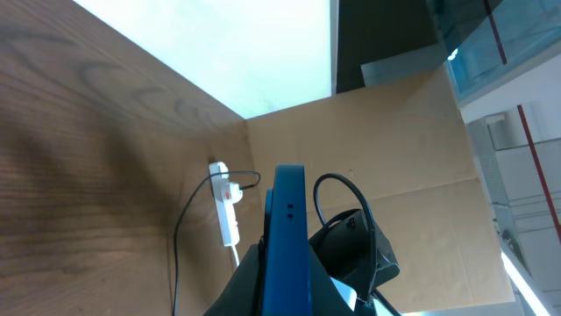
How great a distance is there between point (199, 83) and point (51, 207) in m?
0.510

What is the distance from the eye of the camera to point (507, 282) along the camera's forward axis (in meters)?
0.906

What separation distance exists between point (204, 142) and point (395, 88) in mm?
711

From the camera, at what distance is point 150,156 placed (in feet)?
1.587

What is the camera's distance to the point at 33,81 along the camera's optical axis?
1.005ft

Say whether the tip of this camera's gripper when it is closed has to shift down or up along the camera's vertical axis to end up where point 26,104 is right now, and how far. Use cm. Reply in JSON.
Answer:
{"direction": "up", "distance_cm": 8.9}

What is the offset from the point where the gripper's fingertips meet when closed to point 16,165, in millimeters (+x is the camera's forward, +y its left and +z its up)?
(174, 254, 27)

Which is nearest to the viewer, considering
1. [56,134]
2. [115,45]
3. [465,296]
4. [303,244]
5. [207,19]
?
[303,244]

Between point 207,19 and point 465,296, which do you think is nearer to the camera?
point 207,19

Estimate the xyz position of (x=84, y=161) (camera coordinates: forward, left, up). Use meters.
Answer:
(0.348, 0.244, -0.005)

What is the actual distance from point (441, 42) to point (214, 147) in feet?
2.848

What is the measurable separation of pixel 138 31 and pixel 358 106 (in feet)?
2.557

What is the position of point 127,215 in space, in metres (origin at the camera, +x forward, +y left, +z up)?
(0.399, 0.219, -0.081)

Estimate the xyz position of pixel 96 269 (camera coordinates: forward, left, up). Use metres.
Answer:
(0.330, 0.218, -0.130)

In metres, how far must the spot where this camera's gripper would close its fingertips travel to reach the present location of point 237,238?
0.659

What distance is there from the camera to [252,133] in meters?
1.144

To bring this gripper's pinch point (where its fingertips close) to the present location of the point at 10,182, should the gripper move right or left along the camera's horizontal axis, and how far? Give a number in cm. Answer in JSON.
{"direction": "left", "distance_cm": 25.1}

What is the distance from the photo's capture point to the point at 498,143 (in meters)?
2.823

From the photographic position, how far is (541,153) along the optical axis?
8.143ft

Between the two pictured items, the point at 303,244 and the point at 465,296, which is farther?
the point at 465,296

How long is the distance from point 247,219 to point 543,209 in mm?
2998

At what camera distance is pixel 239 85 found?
31.73 inches

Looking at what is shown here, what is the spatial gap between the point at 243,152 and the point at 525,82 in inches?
78.43

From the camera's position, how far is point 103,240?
1.144 ft

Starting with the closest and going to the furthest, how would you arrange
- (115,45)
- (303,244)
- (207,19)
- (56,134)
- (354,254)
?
(303,244), (354,254), (56,134), (115,45), (207,19)

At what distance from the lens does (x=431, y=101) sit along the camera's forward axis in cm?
99.1

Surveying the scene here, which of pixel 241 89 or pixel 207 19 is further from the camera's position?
pixel 241 89
